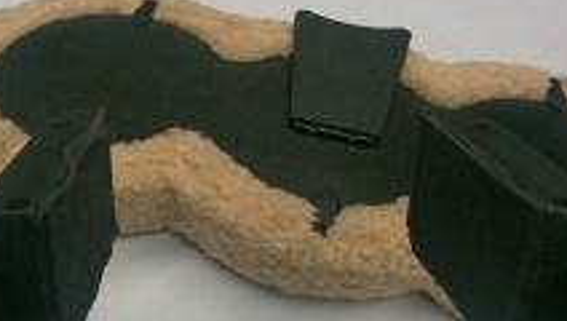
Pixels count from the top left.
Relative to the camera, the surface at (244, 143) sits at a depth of 8.4 in.
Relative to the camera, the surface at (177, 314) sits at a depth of 7.1 in.
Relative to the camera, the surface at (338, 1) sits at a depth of 14.5 in.
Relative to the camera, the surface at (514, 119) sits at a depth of 9.4 in.
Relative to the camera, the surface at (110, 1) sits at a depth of 10.5 in.
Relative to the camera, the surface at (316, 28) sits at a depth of 10.4 in.
